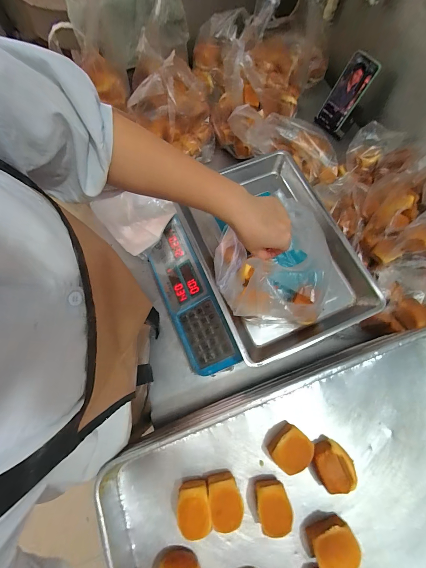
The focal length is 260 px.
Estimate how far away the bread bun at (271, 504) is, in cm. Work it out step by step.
Endpoints: (266, 477), (280, 538)
Actual span ≈ 8.8 cm
Apparent span = √((280 - 266)² + (538 - 477)²) = 63 px
Depth = focal length · actual span / apparent span = 260 · 8.8 / 63 = 36.3 cm
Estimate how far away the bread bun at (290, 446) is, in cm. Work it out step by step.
Endpoints: (274, 433), (308, 467)
Actual span ≈ 7.1 cm
Apparent span = √((308 - 274)² + (467 - 433)²) = 48 px
Depth = focal length · actual span / apparent span = 260 · 7.1 / 48 = 38.5 cm
